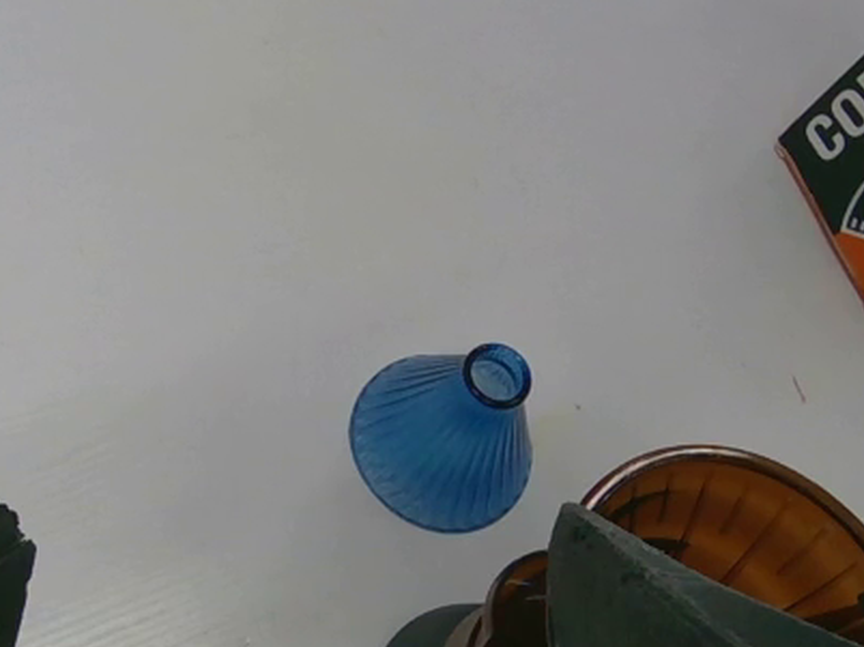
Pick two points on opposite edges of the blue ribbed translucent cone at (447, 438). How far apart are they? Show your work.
Actual size: about 8.4 cm
Edge pixels: (351, 441), (527, 437)
Size in pixels = sqrt((527 - 351)^2 + (441 - 437)^2) = 176 px
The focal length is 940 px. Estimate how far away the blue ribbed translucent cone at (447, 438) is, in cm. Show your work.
Depth = focal length * actual size / size in pixels = 940 * 8.4 / 176 = 44.9 cm
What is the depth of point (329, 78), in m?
0.551
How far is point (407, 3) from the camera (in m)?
0.587
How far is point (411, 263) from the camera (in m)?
0.511
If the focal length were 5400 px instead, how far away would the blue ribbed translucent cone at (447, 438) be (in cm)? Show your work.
Depth = focal length * actual size / size in pixels = 5400 * 8.4 / 176 = 257.7 cm
